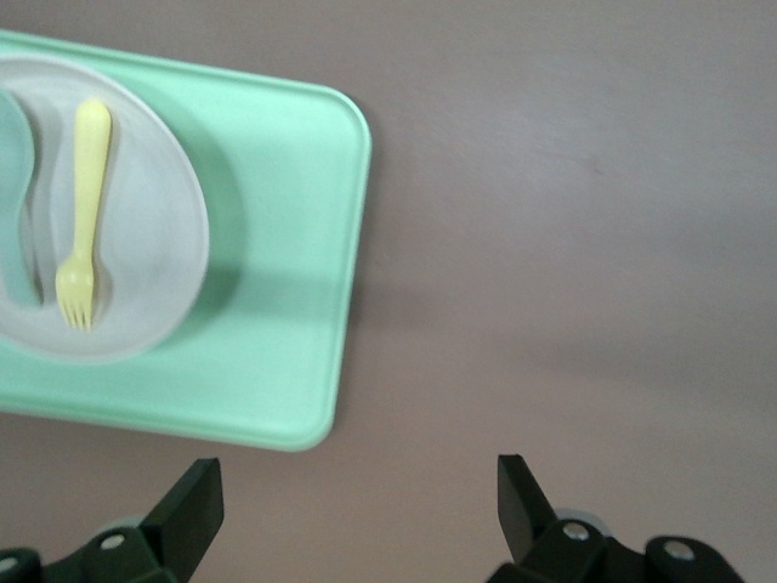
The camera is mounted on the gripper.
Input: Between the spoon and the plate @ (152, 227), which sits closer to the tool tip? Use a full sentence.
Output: Of the spoon and the plate @ (152, 227), the one closer to the gripper's fingertips is the plate.
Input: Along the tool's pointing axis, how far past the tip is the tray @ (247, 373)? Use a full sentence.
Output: Moving straight along its axis, the tool tip reaches the level of the tray after 19.3 centimeters.
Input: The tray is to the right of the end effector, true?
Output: No
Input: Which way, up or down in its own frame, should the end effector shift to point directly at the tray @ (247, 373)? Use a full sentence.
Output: For pointing at the tray @ (247, 373), the required vertical shift in the gripper's own frame is down.
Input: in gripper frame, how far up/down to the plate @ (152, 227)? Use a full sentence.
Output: The up/down offset of the plate @ (152, 227) from the tool axis, in the end effector's frame, is 8.6 centimeters up.
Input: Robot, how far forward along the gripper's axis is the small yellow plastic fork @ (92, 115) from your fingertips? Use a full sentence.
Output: Counting only the direction the gripper points, the small yellow plastic fork is ahead of the jaw tips by 15.1 centimeters.
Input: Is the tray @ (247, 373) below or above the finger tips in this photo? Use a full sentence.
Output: In the photo, the tray @ (247, 373) is above the finger tips.
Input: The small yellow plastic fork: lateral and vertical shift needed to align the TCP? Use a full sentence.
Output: The horizontal and vertical correction to target the small yellow plastic fork is 17.6 centimeters to the left and 15.6 centimeters up.
